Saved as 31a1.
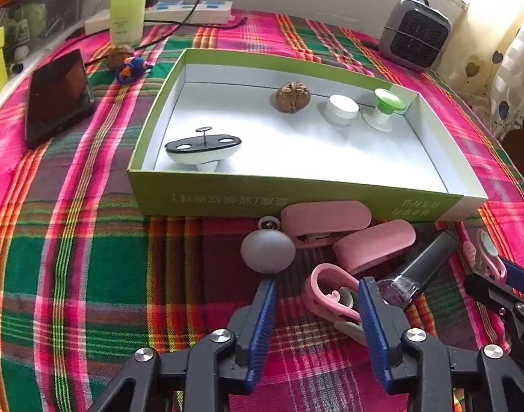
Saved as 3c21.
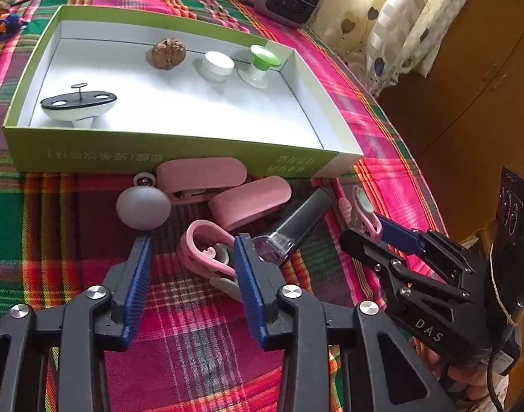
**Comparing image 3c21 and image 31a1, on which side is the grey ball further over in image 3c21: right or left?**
Left

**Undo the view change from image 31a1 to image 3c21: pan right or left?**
Left

